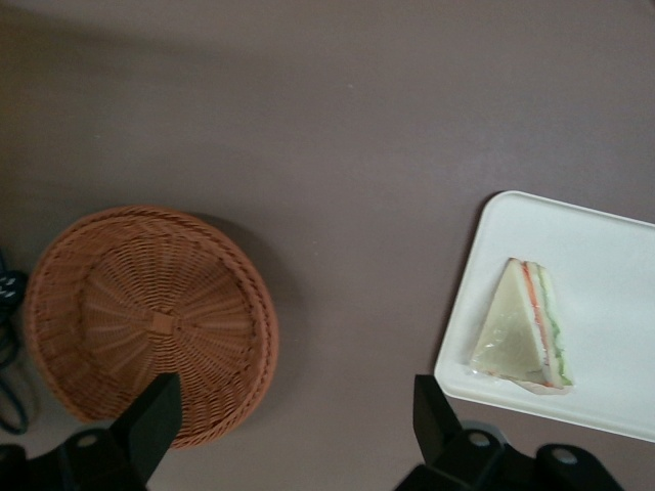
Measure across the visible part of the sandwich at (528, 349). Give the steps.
Real span ~ 12.2 cm
Edge pixels: (516, 384), (551, 287)
Span in pixels = sqrt((551 - 516)**2 + (384 - 287)**2) = 103 px
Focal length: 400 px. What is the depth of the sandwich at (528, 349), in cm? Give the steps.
Distance = focal length * real span / span in pixels = 400 * 12.2 / 103 = 47.4 cm
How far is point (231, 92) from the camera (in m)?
0.450
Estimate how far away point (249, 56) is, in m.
0.443
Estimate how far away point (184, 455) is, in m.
0.538
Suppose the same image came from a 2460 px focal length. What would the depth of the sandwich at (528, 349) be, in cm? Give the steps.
Distance = focal length * real span / span in pixels = 2460 * 12.2 / 103 = 291.4 cm
